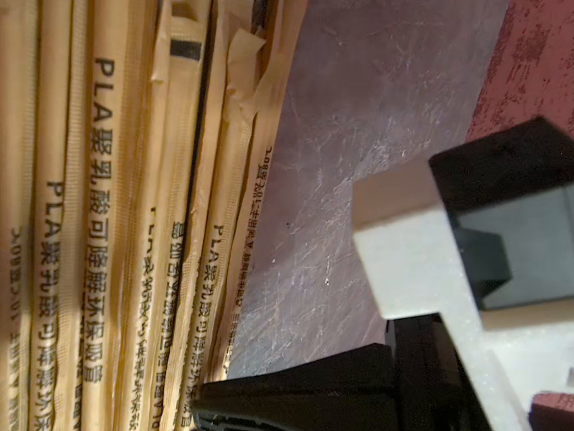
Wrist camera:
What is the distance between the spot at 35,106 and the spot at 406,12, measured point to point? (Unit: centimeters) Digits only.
26.1

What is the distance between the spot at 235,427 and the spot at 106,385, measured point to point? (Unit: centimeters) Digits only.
6.0

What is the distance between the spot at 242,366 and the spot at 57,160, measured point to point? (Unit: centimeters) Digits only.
17.0

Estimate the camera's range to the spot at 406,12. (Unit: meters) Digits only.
0.284

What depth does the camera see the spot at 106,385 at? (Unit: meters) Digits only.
0.113

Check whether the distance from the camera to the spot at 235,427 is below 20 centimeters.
Yes.

